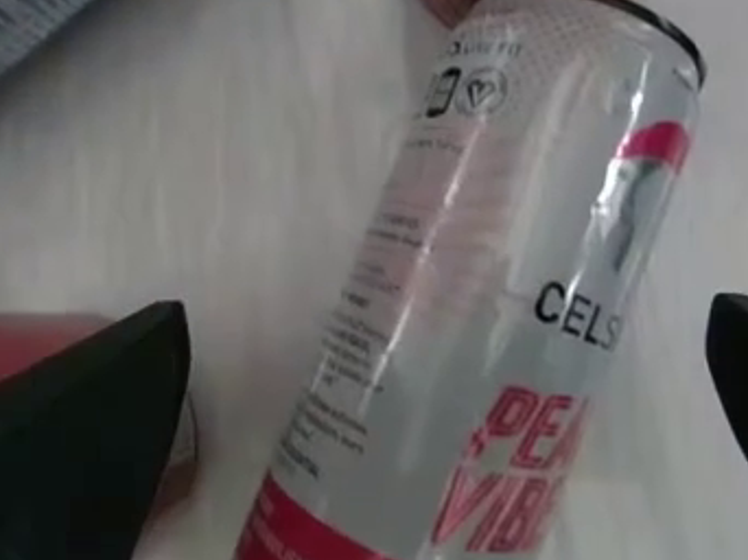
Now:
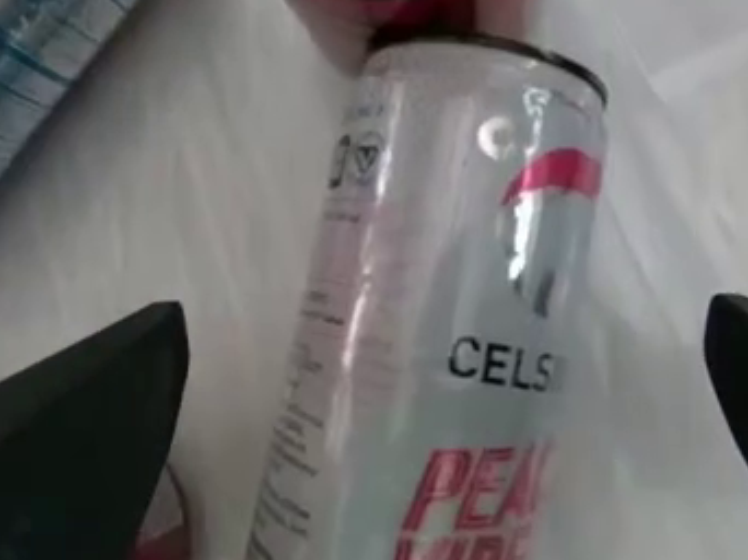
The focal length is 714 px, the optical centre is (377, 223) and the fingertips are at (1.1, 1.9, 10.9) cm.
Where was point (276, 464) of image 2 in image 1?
[329, 378]
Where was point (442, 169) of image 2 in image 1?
[554, 117]
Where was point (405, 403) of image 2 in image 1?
[482, 337]
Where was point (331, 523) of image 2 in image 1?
[398, 442]
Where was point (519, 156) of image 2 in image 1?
[625, 119]
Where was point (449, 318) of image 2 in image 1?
[539, 262]
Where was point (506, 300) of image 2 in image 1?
[594, 256]
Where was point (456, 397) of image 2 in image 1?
[535, 339]
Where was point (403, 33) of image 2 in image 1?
out of view
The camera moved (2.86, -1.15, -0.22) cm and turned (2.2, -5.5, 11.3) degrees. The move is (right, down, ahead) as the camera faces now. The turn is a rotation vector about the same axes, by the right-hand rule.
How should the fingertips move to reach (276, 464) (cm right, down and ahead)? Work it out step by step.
Same point in image 1: (329, 378)
Lens distortion: small
Corrected for the turn = (329, 378) rotated by (-2.2, 5.5, -11.3) degrees = (431, 407)
Disparity in x = 431 - 276 = 155 px
Pixels from centre = 431 - 377 = 54 px
Depth = (focal length * move right - pixels from centre * move ahead) / disparity = (714 * 2.86 - 54 * (-0.22)) / 155 = (2042.04 - (-11.88)) / 155 = 2053.92 / 155 = 13.3 cm
Right of the camera = (x - centre x) * depth / focal length = (276 - 377) * 13.3 / 714 = -1.9 cm
Down from the camera = (y - centre y) * depth / focal length = (464 - 223) * 13.3 / 714 = 4.5 cm
Offset = (right, down, depth) - fingertips = (-1.9, 4.5, 13.3) - (1.1, 1.9, 10.9) = (-3.0, 2.6, 2.4) cm
Between the fingers? no
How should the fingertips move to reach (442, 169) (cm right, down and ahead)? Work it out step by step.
Same point in image 1: (554, 117)
Lens distortion: small
Corrected for the turn = (554, 117) rotated by (-2.2, 5.5, -11.3) degrees = (605, 102)
Disparity in x = 605 - 442 = 163 px
Pixels from centre = 605 - 377 = 228 px
Depth = (focal length * move right - pixels from centre * move ahead) / disparity = (714 * 2.86 - 228 * (-0.22)) / 163 = (2042.04 - (-50.16)) / 163 = 2092.2 / 163 = 12.8 cm
Right of the camera = (x - centre x) * depth / focal length = (442 - 377) * 12.8 / 714 = 1.2 cm
Down from the camera = (y - centre y) * depth / focal length = (169 - 223) * 12.8 / 714 = -1.0 cm
Offset = (right, down, depth) - fingertips = (1.2, -1.0, 12.8) - (1.1, 1.9, 10.9) = (0.1, -2.9, 1.9) cm
Between the fingers? no
